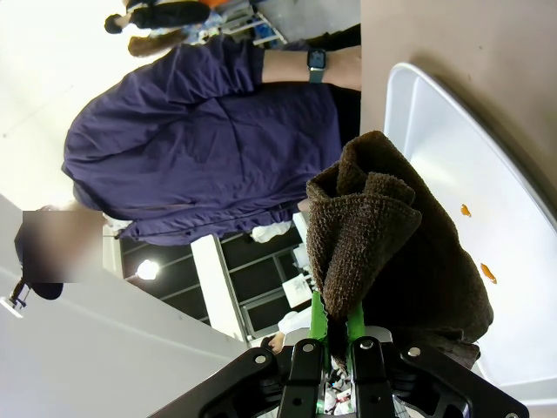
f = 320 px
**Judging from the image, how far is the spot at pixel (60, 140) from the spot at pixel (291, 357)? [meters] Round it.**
Roughly 4.4 m

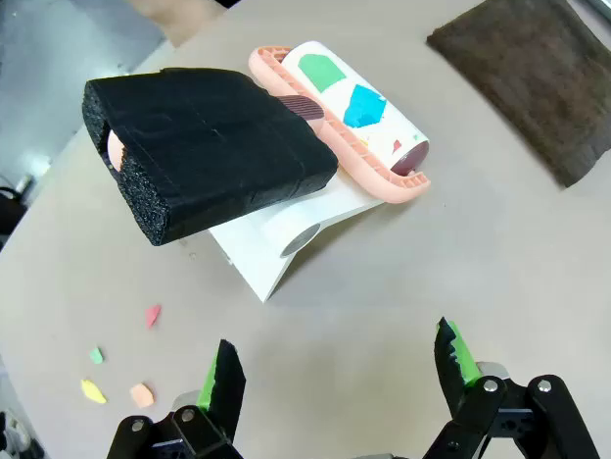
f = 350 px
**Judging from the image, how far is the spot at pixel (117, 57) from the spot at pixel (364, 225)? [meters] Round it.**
Roughly 1.3 m

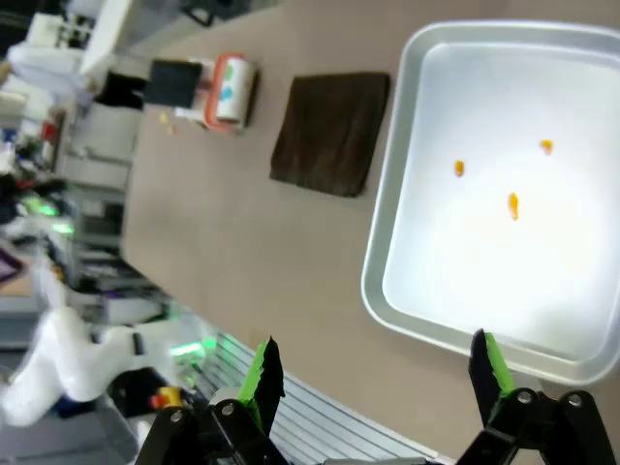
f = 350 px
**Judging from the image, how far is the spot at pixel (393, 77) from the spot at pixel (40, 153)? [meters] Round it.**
Roughly 2.5 m

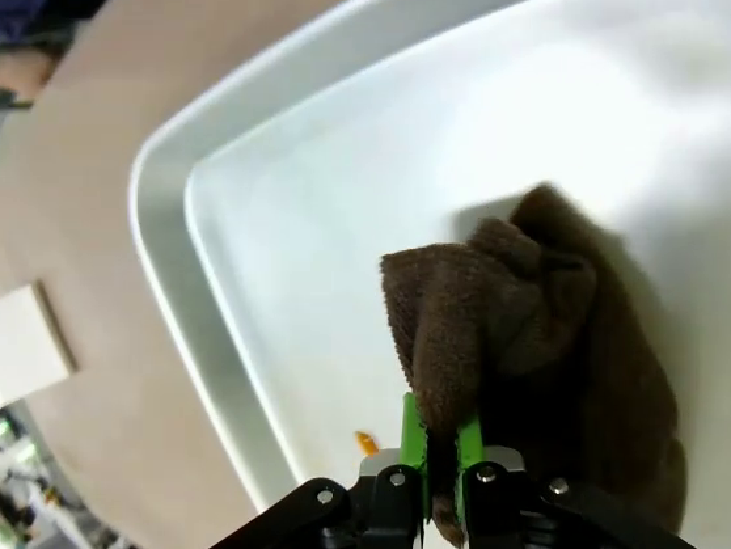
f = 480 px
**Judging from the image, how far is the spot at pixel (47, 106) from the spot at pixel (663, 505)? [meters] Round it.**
Roughly 0.4 m

